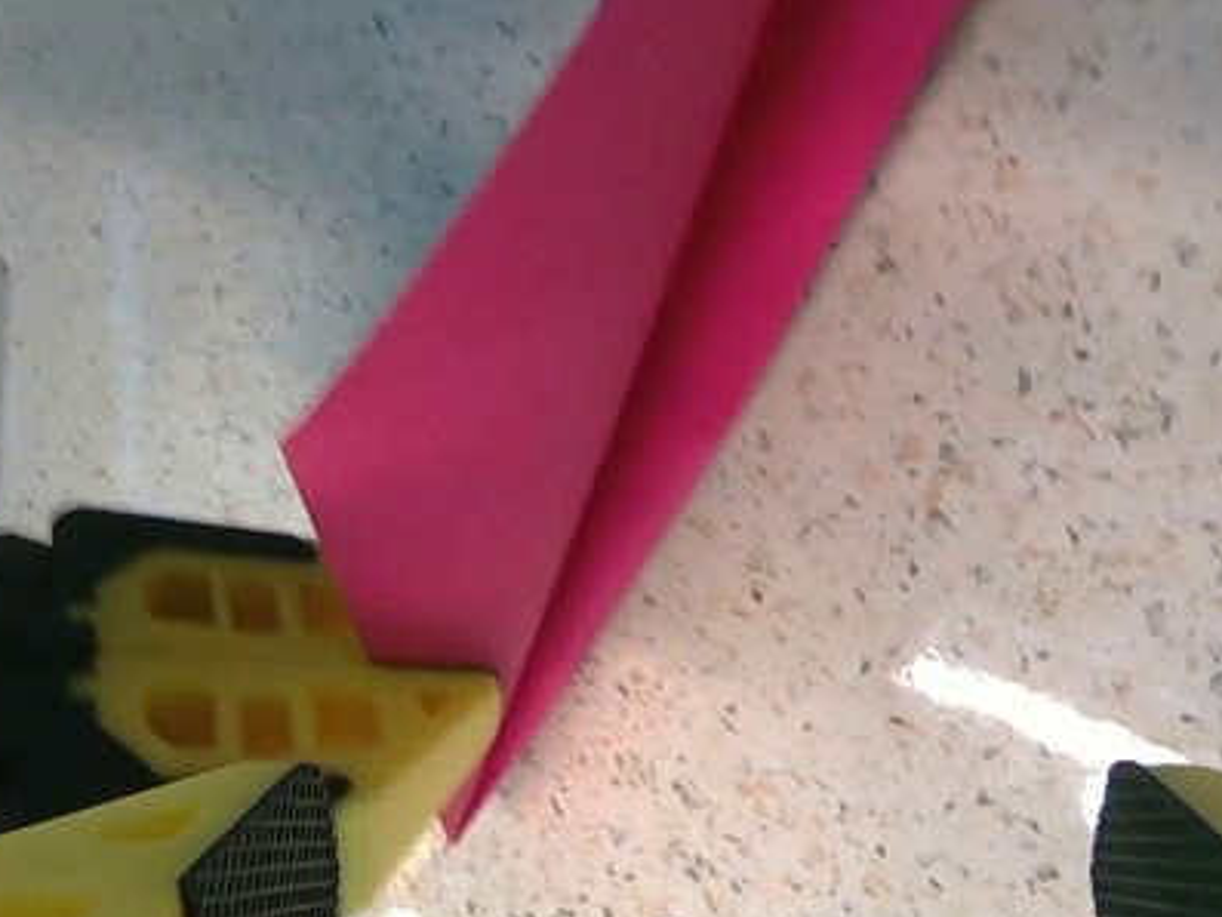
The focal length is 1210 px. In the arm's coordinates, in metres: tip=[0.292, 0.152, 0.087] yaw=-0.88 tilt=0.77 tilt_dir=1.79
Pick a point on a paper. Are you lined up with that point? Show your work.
Paper: at (540, 404)
Going straight down, the gripper lands at: (1130, 579)
Gap right in the picture ≈ -0.062 m
Gap up in the picture ≈ 0.022 m
Picture right, in the arm's axes = (cos(yaw), sin(yaw)) = (cos(-0.88), sin(-0.88)) = (0.637, -0.771)
Picture up, in the arm's axes = (-sin(yaw), cos(yaw)) = (0.771, 0.637)
Move = gap right × picture right + gap up × picture up = -0.062 × (0.637, -0.771) + 0.022 × (0.771, 0.637) = (-0.023, 0.062) m
Goal = tip + move = (0.292, 0.152) + (-0.023, 0.062) = (0.269, 0.214) m
Length of the move = √((-0.023)² + 0.062²) = 0.066 m
Lined up (within 0.02 m)? 0.066 ≥ 0.02, so no
